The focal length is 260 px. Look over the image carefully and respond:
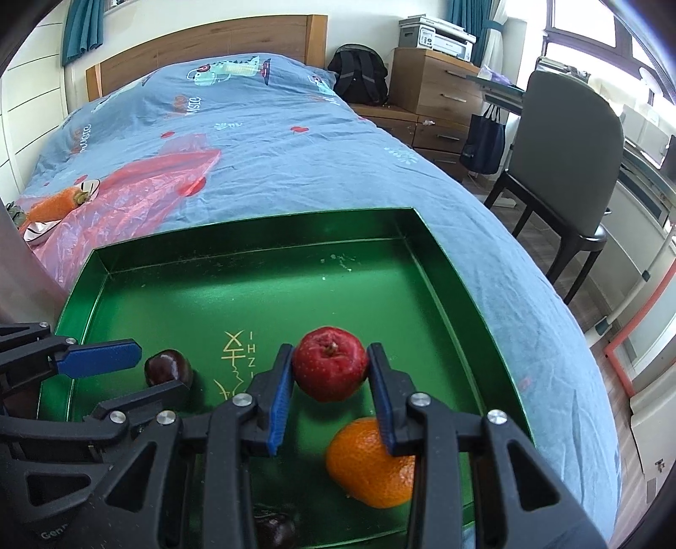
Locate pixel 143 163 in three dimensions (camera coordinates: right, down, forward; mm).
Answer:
(-320, -206, 326)

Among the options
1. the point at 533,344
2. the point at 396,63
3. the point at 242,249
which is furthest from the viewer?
the point at 396,63

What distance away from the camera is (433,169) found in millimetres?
370

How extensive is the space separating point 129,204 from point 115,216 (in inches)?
1.57

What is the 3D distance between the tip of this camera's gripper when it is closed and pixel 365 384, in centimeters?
2.8

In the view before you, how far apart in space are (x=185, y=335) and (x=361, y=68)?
1560mm

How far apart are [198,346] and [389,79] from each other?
1801 millimetres

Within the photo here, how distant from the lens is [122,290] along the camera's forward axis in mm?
173

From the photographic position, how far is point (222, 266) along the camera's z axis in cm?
19.4

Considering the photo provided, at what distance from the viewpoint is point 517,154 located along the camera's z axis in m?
0.639

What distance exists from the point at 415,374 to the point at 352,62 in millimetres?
1574

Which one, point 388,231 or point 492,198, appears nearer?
point 388,231

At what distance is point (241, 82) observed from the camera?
2.531 feet

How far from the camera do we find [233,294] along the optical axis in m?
0.177

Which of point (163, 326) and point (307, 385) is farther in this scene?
point (163, 326)

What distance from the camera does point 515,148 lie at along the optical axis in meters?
0.636

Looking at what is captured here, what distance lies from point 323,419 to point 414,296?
10.6 cm

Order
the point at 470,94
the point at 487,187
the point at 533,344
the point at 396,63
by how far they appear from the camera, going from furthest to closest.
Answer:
the point at 487,187 > the point at 396,63 > the point at 470,94 > the point at 533,344

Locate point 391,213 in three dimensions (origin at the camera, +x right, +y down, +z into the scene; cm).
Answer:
(5.0, -5.7, 20.4)

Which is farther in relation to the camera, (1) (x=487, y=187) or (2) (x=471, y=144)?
(1) (x=487, y=187)

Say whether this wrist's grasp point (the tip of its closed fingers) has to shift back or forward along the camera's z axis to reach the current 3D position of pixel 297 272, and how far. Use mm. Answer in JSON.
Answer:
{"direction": "forward", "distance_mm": 64}

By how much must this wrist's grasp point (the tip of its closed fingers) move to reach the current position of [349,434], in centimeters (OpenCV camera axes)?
(0.7, 2.5, -3.7)

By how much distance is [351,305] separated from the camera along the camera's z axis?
0.174 metres

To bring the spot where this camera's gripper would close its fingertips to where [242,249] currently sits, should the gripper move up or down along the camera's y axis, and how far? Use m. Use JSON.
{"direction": "up", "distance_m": 0.064}

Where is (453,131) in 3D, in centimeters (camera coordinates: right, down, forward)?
(74.3, -91.3, 124.0)

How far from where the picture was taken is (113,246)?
0.168 metres

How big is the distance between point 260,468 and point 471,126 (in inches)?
60.41
